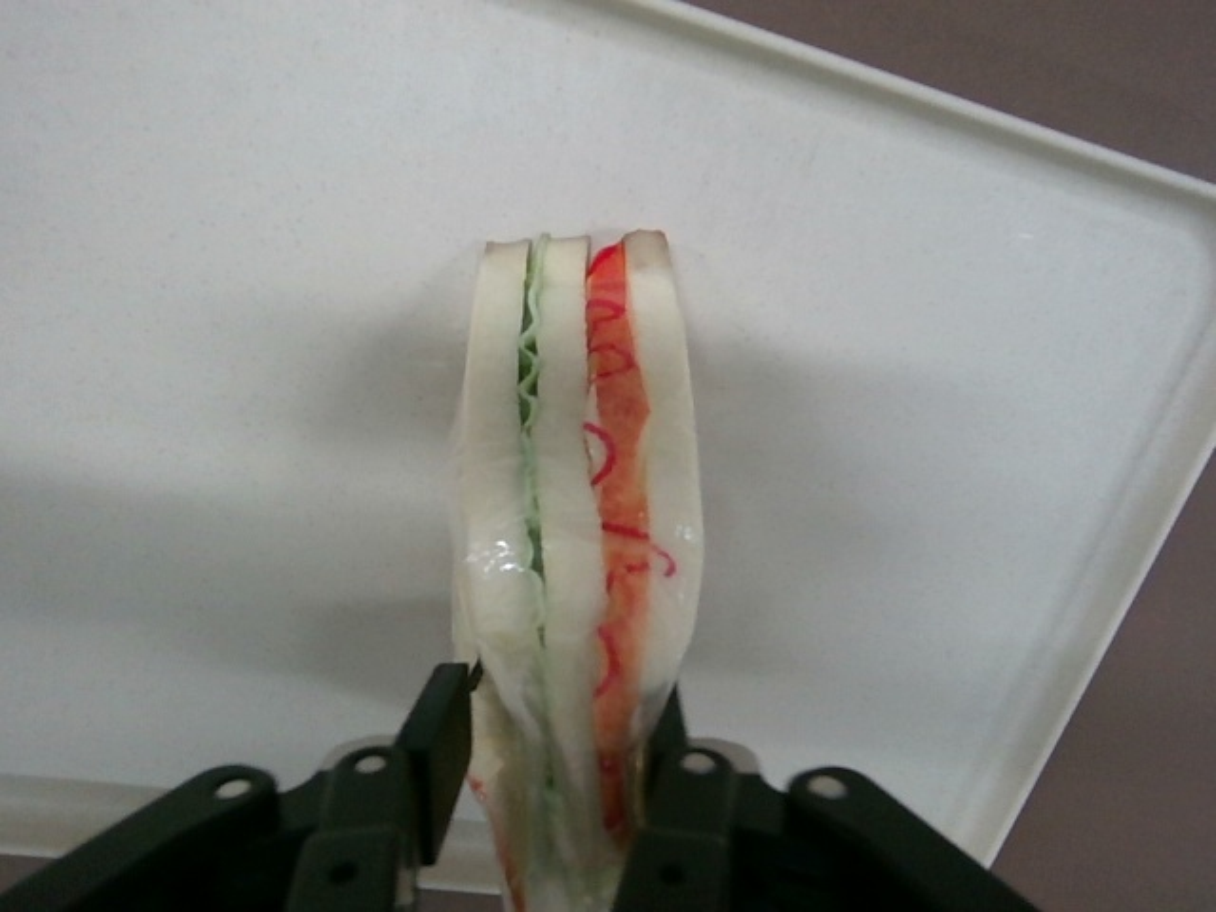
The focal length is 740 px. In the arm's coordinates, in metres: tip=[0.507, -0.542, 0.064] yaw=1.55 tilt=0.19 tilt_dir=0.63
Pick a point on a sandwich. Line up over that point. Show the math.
Sandwich: pixel (570, 550)
Where the gripper would land: (558, 701)
Gap right in the image ≈ 0.003 m
Gap up in the image ≈ 0.043 m
Image right, in the arm's axes = (cos(yaw), sin(yaw)) = (cos(1.55), sin(1.55)) = (0.021, 1.000)
Image up, in the arm's axes = (-sin(yaw), cos(yaw)) = (-1.000, 0.021)
Move = gap right × image right + gap up × image up = 0.003 × (0.021, 1.000) + 0.043 × (-1.000, 0.021) = (-0.043, 0.004) m
Goal = tip + move = (0.507, -0.542) + (-0.043, 0.004) = (0.464, -0.538) m
Distance to move = √((-0.043)² + 0.004²) = 0.043 m
Lined up before moving (within 0.02 m)? 0.043 ≥ 0.02, so no
